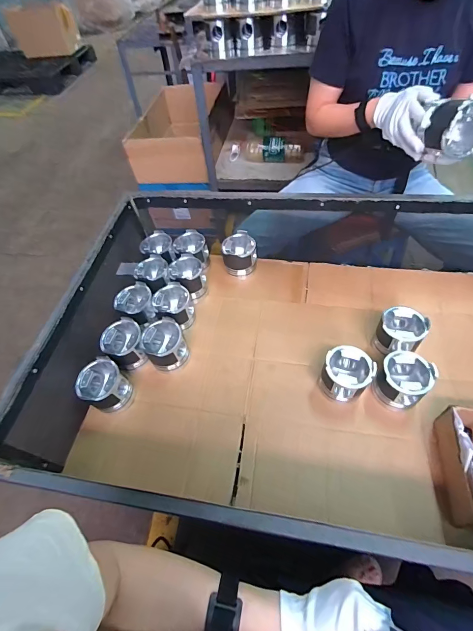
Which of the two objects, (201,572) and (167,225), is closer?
(201,572)

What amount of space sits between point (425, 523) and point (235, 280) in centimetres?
72.6

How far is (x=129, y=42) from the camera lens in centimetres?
175.7

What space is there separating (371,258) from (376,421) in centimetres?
58.4

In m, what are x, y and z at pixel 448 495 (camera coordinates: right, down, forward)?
(0.404, 0.343, 0.621)

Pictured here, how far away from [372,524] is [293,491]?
0.496 feet

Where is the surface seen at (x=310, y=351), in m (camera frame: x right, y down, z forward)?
(0.184, 0.089, 0.820)

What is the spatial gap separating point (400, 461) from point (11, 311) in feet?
6.040

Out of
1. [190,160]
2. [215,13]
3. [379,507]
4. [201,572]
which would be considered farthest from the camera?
[190,160]

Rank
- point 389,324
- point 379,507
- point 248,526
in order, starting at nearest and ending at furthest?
point 248,526 < point 379,507 < point 389,324

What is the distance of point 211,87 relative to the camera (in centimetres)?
163.6

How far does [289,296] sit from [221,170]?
2.806 feet

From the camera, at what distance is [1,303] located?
164.2 cm

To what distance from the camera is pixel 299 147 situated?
1.437 meters

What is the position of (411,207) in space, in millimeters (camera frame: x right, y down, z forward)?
(434, -267, 808)

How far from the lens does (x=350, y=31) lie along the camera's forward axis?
28.94 inches

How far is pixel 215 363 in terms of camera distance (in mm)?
823

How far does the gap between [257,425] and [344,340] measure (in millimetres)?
312

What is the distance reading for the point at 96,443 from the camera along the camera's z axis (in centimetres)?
73.4

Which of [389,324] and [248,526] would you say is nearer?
[248,526]

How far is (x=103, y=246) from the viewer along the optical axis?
2.708ft

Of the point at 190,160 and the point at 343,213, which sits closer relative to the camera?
the point at 343,213

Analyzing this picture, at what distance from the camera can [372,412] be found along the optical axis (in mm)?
733
